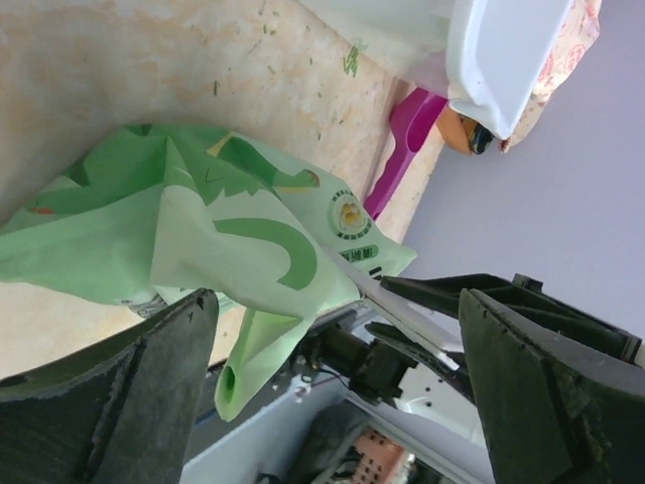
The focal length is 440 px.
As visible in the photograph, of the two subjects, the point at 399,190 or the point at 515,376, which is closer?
the point at 515,376

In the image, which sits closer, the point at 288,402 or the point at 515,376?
the point at 515,376

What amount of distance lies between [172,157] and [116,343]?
0.442ft

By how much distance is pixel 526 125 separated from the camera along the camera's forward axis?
799 millimetres

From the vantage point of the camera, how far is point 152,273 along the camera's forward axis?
0.190m

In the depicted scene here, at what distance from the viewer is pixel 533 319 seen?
0.720 feet

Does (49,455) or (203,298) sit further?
(203,298)

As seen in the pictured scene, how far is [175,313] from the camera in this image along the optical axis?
0.117 metres

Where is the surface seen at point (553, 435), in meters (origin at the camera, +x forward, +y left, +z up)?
(0.082, -0.045, -0.037)

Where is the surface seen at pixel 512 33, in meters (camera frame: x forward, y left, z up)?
(0.436, -0.194, 0.213)

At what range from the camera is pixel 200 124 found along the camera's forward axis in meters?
0.286

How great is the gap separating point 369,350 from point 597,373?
588 millimetres

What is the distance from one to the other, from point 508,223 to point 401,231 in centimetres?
21.8

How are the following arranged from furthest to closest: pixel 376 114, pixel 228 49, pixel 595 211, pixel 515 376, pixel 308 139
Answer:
pixel 595 211, pixel 376 114, pixel 308 139, pixel 228 49, pixel 515 376

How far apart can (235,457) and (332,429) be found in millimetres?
301

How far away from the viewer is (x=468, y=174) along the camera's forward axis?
88.1cm

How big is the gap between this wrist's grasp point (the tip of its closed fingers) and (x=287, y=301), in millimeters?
31

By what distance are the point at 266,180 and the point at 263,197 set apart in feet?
0.218

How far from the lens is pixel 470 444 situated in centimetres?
90.3

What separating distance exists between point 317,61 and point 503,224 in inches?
24.53

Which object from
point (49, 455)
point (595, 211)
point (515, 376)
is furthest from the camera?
point (595, 211)

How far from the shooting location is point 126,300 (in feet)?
0.762

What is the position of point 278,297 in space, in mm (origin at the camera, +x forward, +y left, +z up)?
(175, 17, -22)

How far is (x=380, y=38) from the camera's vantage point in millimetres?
289

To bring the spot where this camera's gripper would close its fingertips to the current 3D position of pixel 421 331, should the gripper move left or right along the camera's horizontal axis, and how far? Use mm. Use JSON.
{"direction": "right", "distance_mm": 45}

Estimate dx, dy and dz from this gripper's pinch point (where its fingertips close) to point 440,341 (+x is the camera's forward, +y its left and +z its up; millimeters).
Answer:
(66, -54, -30)

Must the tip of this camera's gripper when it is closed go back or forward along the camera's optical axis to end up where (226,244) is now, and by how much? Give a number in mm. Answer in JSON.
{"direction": "forward", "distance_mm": 36}
